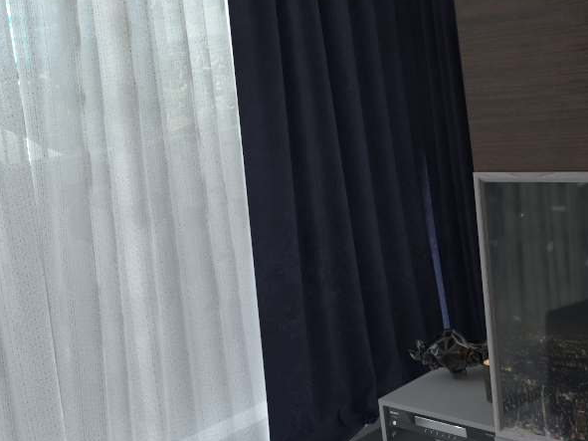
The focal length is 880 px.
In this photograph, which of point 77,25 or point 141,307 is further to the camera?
point 141,307

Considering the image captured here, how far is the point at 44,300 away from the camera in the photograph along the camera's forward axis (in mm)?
2804

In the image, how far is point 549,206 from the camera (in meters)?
2.27

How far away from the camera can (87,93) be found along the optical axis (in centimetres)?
291

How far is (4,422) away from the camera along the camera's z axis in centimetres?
271

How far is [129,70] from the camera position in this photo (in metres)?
2.96

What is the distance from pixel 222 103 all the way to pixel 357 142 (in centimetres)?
73

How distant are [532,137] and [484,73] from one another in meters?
0.21

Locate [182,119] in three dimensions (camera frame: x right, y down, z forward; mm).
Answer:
(-405, -363, 3169)

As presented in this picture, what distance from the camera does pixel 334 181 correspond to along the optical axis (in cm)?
372

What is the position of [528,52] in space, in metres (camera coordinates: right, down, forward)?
(0.59, -0.42, 2.22)

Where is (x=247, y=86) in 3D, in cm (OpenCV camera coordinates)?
(-18, -52, 338)

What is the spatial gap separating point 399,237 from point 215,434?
1.24 metres

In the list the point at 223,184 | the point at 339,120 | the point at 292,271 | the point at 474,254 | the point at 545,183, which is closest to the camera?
the point at 545,183

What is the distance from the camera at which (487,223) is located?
7.87 ft

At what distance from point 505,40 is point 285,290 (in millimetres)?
1602

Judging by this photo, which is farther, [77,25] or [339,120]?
[339,120]

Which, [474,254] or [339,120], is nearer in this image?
[339,120]

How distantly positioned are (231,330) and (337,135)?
926mm

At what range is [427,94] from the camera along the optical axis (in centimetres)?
416

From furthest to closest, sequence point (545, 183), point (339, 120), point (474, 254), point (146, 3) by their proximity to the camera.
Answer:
1. point (474, 254)
2. point (339, 120)
3. point (146, 3)
4. point (545, 183)

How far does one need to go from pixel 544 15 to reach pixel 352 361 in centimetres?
208

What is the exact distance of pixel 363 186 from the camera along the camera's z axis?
3847 millimetres
